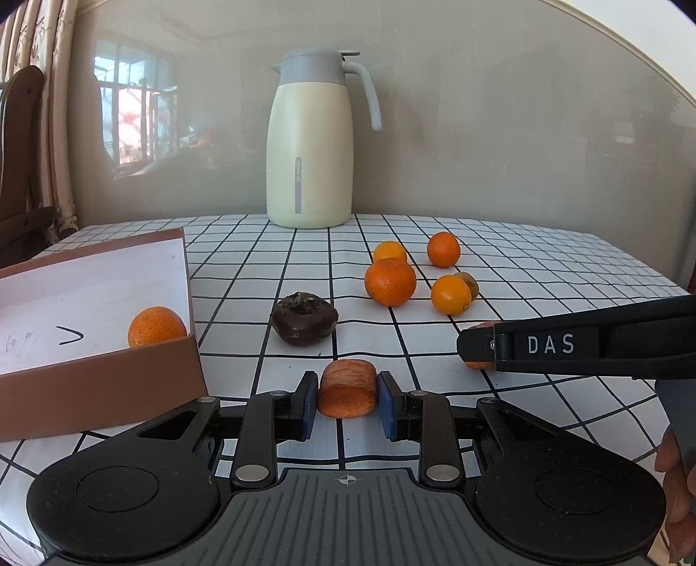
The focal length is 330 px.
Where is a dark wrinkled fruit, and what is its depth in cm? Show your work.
Location: (303, 319)
Edge pixels: (283, 298), (323, 338)
Size in the image = √((323 - 283)² + (338 - 298)²) = 57 px
Physical size ≈ 3.8 cm
Depth = focal length × physical size / size in the image = 330 × 3.8 / 57 = 22.0 cm
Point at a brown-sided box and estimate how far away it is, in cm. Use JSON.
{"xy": [102, 388], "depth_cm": 11.9}
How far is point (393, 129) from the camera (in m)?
0.510
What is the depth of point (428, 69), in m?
0.461
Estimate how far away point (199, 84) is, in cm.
44.6
